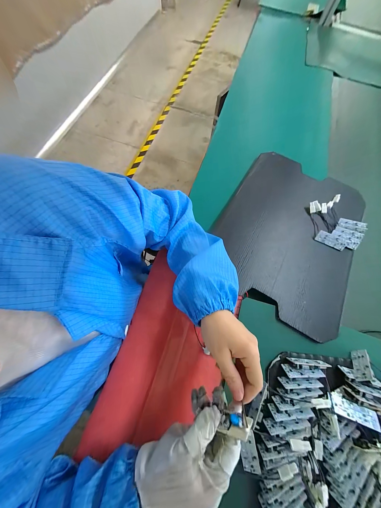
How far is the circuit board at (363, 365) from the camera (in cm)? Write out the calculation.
Edge pixels: (359, 350), (365, 381)
Actual size ≈ 5.5 cm
Apparent size = √((365 - 359)² + (381 - 350)²) = 32 px
Focal length ≈ 170 px
Distance from the camera = focal length · actual size / apparent size = 170 · 5.5 / 32 = 29.2 cm
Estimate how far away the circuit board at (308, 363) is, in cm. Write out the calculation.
Edge pixels: (290, 362), (331, 366)
Actual size ≈ 7.2 cm
Apparent size = √((331 - 290)² + (366 - 362)²) = 41 px
Distance from the camera = focal length · actual size / apparent size = 170 · 7.2 / 41 = 29.9 cm
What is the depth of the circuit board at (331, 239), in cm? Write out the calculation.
Edge pixels: (316, 234), (345, 246)
Actual size ≈ 7.2 cm
Apparent size = √((345 - 316)² + (246 - 234)²) = 31 px
Distance from the camera = focal length · actual size / apparent size = 170 · 7.2 / 31 = 39.5 cm
